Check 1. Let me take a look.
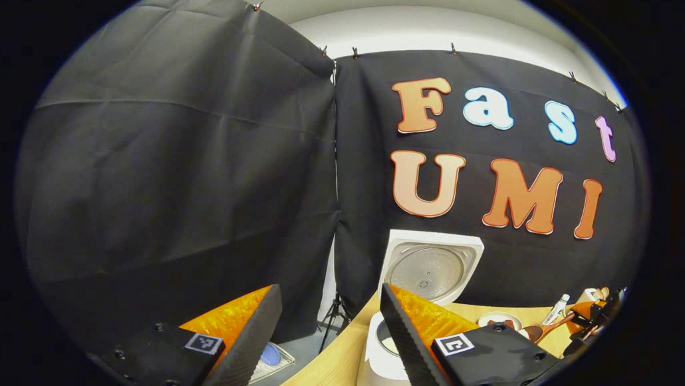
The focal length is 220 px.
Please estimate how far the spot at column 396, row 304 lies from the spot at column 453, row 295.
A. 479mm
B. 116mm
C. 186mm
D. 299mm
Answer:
A. 479mm
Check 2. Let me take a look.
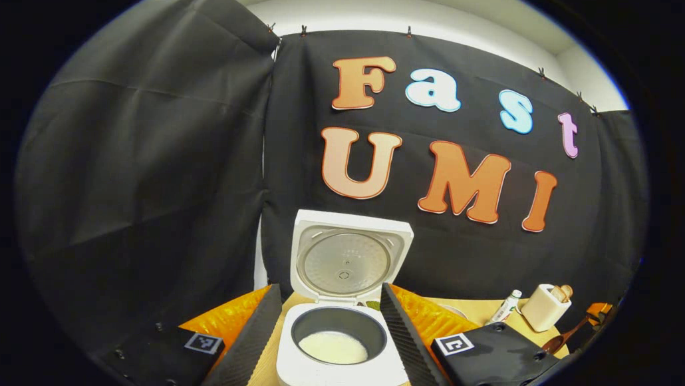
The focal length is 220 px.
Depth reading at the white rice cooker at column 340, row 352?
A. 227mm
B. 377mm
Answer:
B. 377mm
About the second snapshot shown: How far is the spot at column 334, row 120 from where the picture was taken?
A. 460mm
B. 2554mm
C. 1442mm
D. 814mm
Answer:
D. 814mm
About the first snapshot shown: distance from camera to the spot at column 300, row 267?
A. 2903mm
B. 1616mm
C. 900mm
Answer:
C. 900mm
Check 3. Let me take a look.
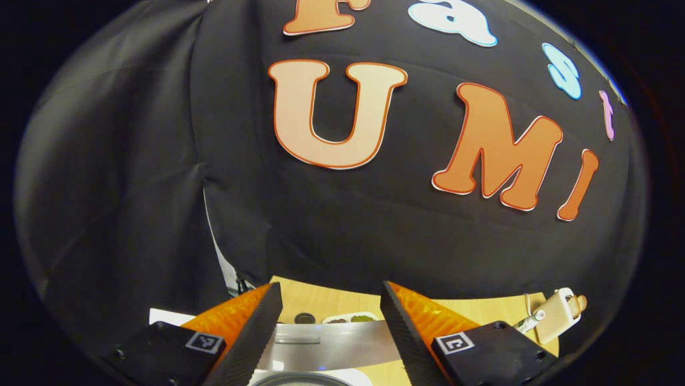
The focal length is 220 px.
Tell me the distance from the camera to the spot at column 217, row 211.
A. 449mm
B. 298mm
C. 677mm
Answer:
C. 677mm
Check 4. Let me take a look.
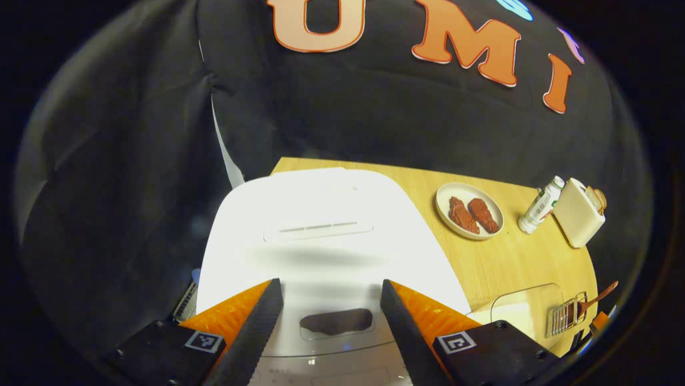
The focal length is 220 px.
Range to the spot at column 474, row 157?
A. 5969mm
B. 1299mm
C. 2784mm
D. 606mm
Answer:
D. 606mm
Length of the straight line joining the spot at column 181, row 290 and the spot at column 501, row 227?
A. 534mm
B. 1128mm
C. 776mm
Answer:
B. 1128mm
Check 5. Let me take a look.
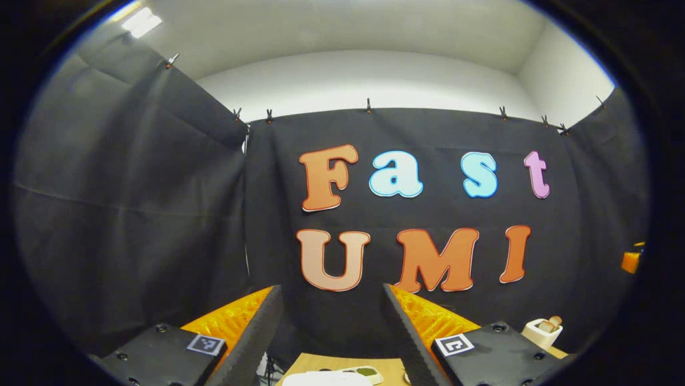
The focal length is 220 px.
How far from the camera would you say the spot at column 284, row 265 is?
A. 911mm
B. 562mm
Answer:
A. 911mm
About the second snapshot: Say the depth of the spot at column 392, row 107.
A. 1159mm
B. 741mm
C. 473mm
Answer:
B. 741mm
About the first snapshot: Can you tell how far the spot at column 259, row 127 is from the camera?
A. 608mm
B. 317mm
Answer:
A. 608mm
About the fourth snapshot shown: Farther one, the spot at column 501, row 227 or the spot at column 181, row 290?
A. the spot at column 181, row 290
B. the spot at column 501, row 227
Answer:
A. the spot at column 181, row 290
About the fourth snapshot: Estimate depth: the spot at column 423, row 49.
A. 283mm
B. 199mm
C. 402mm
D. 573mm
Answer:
C. 402mm
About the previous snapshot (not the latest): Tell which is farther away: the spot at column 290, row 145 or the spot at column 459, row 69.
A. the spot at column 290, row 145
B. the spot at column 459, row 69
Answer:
A. the spot at column 290, row 145
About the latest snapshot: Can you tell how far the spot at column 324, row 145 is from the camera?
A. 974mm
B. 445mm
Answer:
A. 974mm
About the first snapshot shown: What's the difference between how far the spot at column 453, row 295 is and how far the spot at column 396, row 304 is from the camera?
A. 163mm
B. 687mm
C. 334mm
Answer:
C. 334mm
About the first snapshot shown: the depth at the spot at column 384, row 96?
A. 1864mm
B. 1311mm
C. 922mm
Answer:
C. 922mm
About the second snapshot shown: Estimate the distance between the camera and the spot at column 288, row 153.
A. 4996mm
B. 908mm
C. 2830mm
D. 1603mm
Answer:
B. 908mm
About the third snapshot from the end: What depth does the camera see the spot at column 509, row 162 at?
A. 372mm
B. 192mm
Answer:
A. 372mm
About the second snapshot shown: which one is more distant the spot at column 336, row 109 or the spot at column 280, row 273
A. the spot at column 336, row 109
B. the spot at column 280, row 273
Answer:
B. the spot at column 280, row 273
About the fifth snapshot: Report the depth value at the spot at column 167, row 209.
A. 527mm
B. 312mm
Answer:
A. 527mm
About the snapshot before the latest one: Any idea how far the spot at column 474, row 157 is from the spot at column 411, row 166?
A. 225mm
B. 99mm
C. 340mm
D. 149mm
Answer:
A. 225mm
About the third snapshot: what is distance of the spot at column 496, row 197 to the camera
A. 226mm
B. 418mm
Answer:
B. 418mm
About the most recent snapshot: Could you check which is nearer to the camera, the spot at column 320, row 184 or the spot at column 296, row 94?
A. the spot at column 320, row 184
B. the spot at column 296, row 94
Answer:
A. the spot at column 320, row 184
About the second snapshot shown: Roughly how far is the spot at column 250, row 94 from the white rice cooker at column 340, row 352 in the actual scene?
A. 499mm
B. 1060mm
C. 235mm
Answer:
B. 1060mm
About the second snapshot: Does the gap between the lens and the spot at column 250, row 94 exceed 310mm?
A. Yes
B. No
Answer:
A. Yes
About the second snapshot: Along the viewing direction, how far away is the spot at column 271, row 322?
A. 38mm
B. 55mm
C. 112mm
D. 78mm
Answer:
C. 112mm
